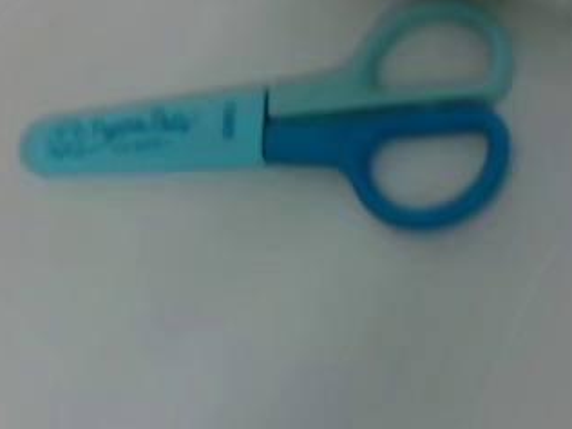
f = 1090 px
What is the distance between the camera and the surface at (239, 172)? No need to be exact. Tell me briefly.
Seen from the camera, the surface at (239, 172) lies at a depth of 25 centimetres.
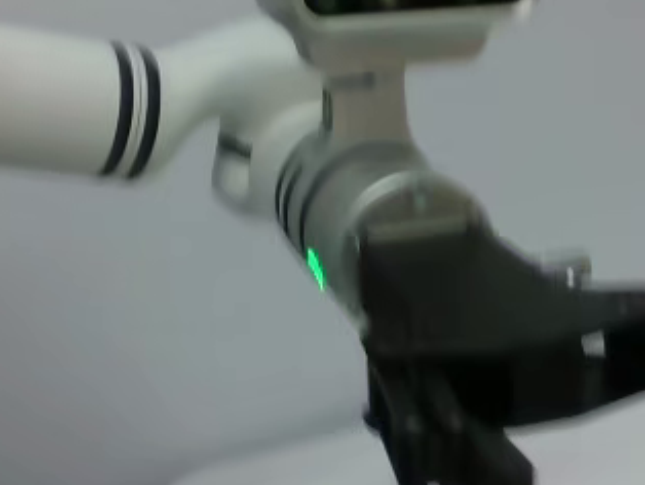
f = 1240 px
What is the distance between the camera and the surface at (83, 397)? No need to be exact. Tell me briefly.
Seen from the camera, the surface at (83, 397) lies at a depth of 85 centimetres.
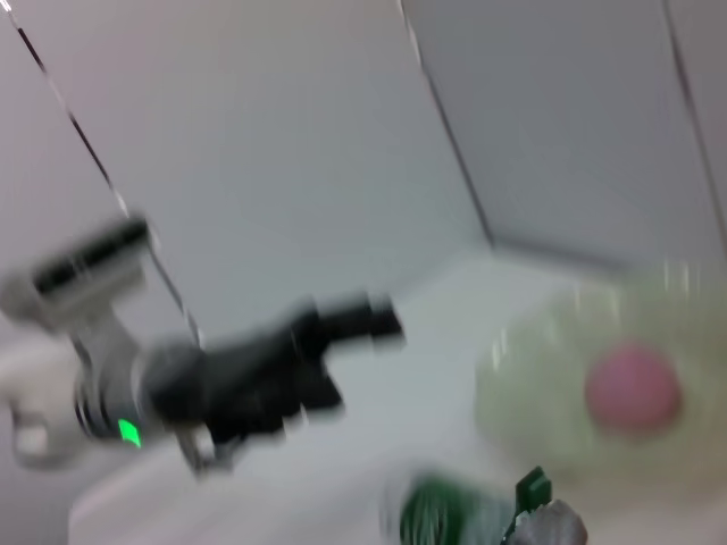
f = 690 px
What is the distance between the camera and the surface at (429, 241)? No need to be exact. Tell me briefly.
Seen from the camera, the surface at (429, 241) lies at a depth of 92 centimetres.
